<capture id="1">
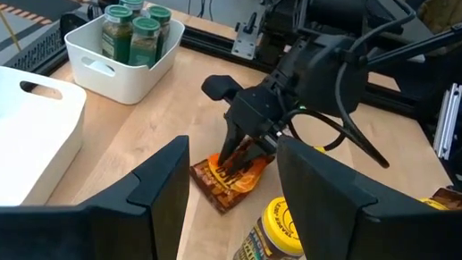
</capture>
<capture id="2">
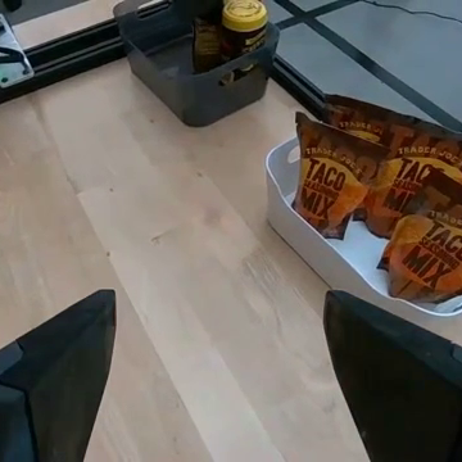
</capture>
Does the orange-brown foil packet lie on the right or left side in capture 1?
Right
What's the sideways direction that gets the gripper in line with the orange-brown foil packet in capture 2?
Right
